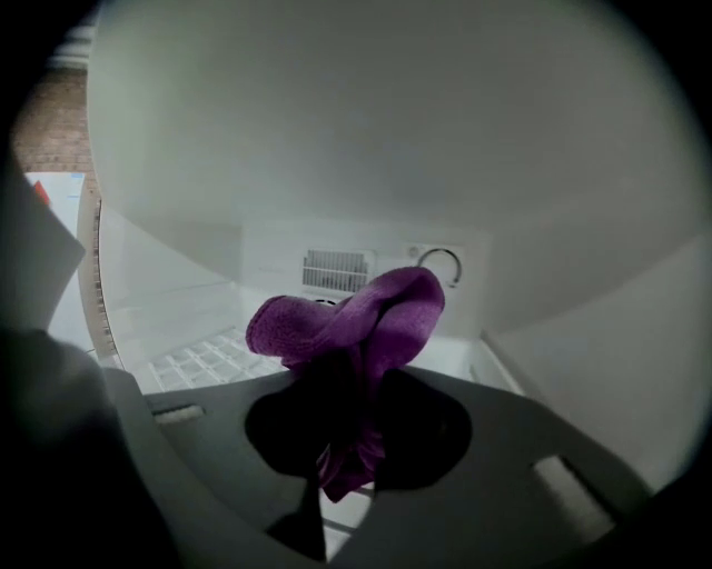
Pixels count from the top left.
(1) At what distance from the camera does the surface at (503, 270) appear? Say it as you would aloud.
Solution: thirteen centimetres
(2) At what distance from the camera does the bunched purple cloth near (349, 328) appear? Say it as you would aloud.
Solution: eight centimetres
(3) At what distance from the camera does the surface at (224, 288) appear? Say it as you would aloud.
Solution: twenty-two centimetres
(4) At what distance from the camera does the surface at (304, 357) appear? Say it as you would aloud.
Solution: eight centimetres
